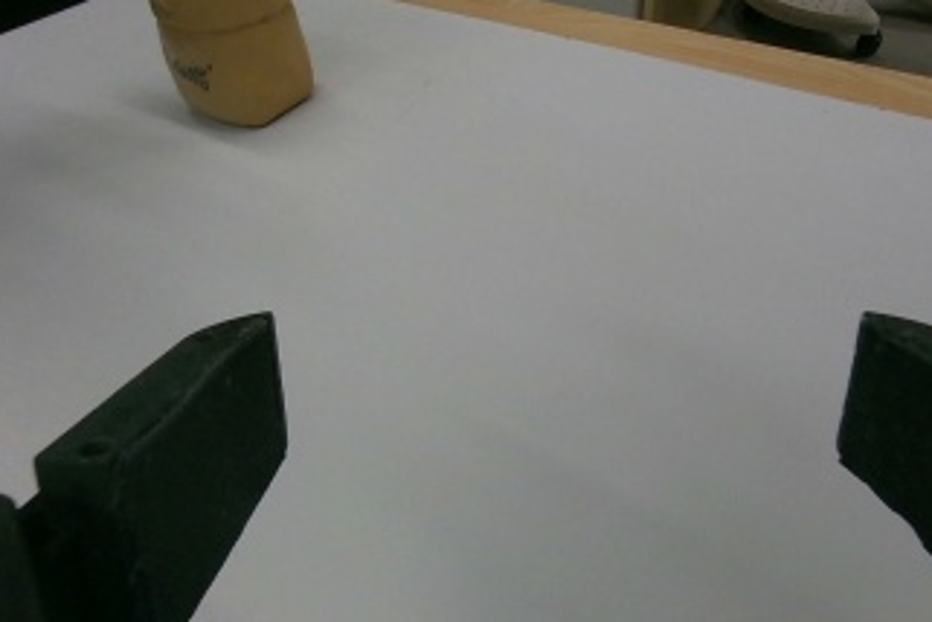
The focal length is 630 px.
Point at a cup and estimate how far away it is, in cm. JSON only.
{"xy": [230, 27], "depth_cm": 33.2}
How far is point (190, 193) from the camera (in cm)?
32.9
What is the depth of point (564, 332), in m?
0.250
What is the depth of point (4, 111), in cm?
40.6
